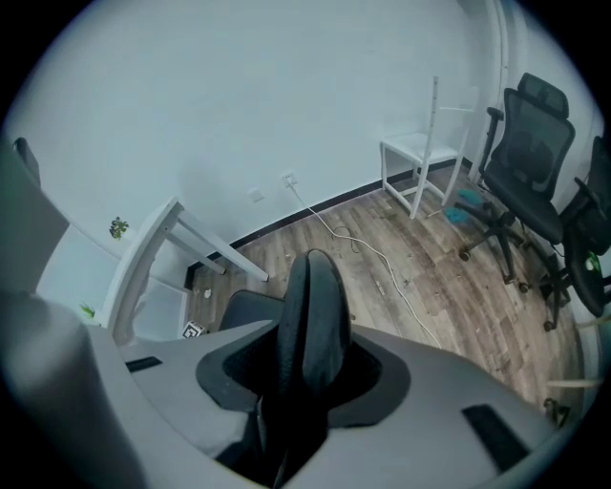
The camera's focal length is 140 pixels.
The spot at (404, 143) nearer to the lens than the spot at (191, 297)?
yes
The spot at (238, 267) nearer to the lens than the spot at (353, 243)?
no
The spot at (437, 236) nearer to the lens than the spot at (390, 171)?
yes
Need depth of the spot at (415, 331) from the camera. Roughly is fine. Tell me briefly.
I'd estimate 562 mm.
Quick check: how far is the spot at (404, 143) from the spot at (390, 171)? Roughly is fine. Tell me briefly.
It comes to 320 mm.
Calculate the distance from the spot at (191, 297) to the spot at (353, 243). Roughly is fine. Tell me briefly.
Looks like 1578 mm.
